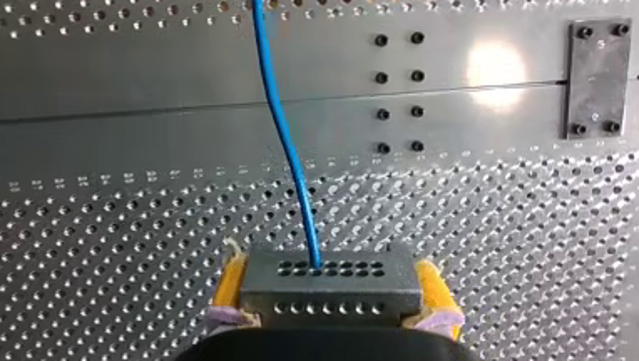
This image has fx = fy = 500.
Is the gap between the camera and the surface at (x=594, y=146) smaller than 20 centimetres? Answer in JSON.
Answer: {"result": false}
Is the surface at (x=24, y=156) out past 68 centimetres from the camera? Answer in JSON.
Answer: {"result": false}
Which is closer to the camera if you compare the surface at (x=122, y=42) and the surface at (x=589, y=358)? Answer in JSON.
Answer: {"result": "surface at (x=122, y=42)"}
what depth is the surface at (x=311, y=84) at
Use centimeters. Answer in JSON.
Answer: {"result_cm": 43.2}
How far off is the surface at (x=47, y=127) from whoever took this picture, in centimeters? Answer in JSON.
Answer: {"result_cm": 43.5}
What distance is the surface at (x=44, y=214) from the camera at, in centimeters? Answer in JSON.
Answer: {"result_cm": 45.5}
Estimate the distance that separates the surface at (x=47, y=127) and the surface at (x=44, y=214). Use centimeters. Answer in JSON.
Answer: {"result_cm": 8.0}
